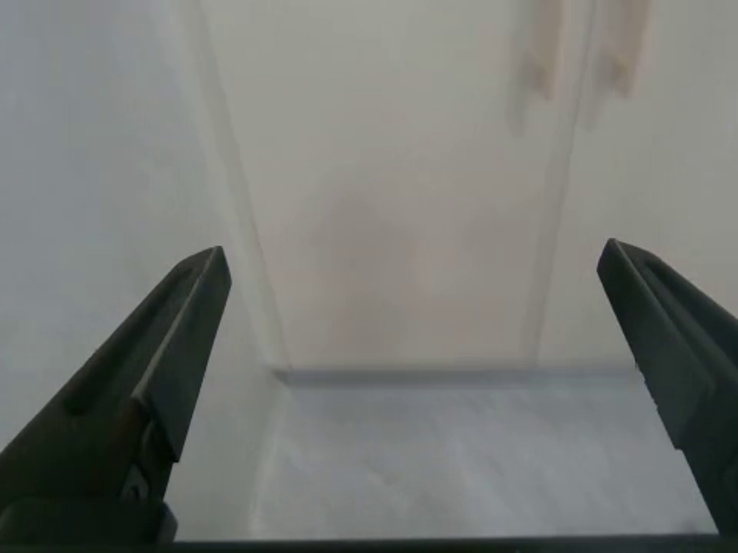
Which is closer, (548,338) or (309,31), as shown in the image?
(309,31)

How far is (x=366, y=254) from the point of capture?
2.227 feet

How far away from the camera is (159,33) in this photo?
519 mm

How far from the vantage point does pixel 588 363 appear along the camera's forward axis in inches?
31.40

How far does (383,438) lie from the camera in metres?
0.83

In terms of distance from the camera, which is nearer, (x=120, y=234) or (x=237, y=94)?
(x=120, y=234)

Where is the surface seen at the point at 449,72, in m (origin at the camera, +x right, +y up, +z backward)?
(0.085, 0.216, -0.533)

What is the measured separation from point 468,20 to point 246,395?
1.837ft

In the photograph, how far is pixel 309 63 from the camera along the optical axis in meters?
0.53

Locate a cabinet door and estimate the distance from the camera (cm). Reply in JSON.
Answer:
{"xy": [397, 200], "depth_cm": 62.8}

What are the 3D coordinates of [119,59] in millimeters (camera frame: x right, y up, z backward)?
(-228, 198, -459)

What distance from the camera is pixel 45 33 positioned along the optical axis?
37.6 cm

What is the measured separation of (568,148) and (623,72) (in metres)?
0.10

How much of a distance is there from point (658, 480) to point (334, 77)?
0.74 m

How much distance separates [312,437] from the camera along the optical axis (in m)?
0.84

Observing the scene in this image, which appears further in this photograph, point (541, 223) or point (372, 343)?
point (372, 343)

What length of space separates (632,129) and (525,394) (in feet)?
1.62

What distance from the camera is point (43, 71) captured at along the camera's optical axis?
1.225 feet
